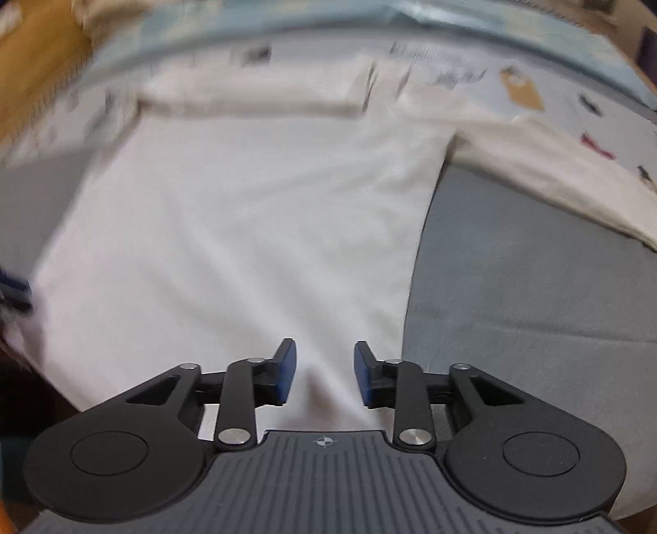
depth reading for the spot at [244, 196]: 27.9 centimetres
depth reading for the shirt at [255, 230]: 26.2 centimetres
depth reading for the spot at [84, 279]: 26.4 centimetres
depth reading for the spot at [297, 227]: 26.0 centimetres
depth reading for the spot at [293, 126]: 31.6 centimetres
depth reading for the spot at [384, 138]: 29.8 centimetres
the spot at [341, 246] distance from the shirt at [255, 230]: 7.7 centimetres
